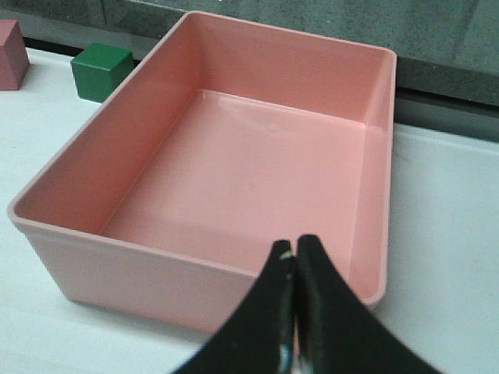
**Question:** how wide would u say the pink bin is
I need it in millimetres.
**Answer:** ~240 mm

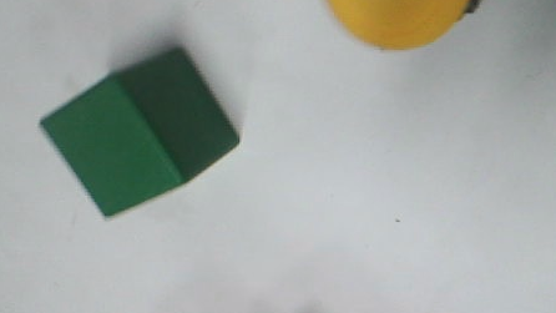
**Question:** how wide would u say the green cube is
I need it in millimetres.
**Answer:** ~62 mm

